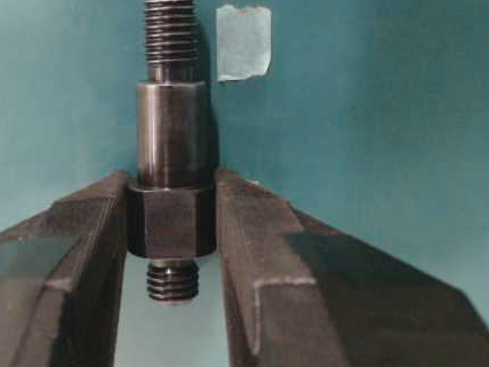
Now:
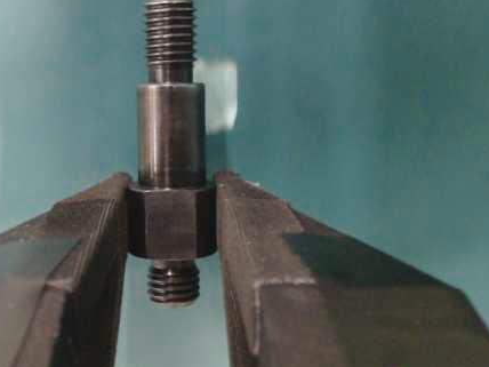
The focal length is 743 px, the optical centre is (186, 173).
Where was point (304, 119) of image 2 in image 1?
[319, 92]
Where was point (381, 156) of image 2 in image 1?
[402, 132]
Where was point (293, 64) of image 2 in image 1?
[308, 30]
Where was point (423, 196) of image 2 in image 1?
[446, 176]
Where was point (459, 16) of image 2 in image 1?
out of view
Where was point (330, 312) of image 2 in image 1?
on the gripper
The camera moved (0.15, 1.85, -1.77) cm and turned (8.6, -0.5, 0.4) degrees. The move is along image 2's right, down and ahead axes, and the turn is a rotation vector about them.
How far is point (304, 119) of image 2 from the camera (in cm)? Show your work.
Same point in image 1: (319, 92)
Lens distortion: small
Without the rotation = (319, 92) rotated by (-8.6, 0.5, -0.4) degrees = (325, 203)
Shift in y = 203 − 119 = 84 px
Pixels from centre = 203 − 173 = 30 px
Depth = (focal length × move down − pixels from centre × move ahead) ÷ shift = (743 × 1.85 − 30 × (-1.77)) ÷ 84 = (1374.55 − (-53.1)) ÷ 84 = 1427.65 ÷ 84 = 17.0 cm
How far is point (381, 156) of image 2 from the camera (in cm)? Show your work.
Same point in image 1: (402, 132)
Lens distortion: small
Without the rotation = (402, 132) rotated by (-8.6, 0.5, -0.4) degrees = (410, 242)
Shift in y = 242 − 156 = 86 px
Pixels from centre = 242 − 173 = 69 px
Depth = (focal length × move down − pixels from centre × move ahead) ÷ shift = (743 × 1.85 − 69 × (-1.77)) ÷ 86 = (1374.55 − (-122.13)) ÷ 86 = 1496.68 ÷ 86 = 17.4 cm
